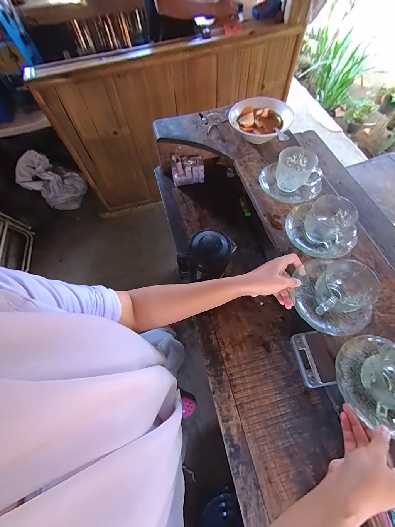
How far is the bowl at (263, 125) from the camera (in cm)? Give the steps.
Edge pixels: (227, 117), (294, 117)
True size: about 18.6 cm
Size in the image = 294 - 227 = 67 px
Focal length: about 220 px
Depth = focal length * true size / size in the image = 220 * 18.6 / 67 = 61.1 cm
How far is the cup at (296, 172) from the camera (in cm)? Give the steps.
Edge pixels: (293, 145), (293, 191)
True size: about 10.7 cm
Size in the image = 191 - 145 = 46 px
Depth = focal length * true size / size in the image = 220 * 10.7 / 46 = 51.2 cm
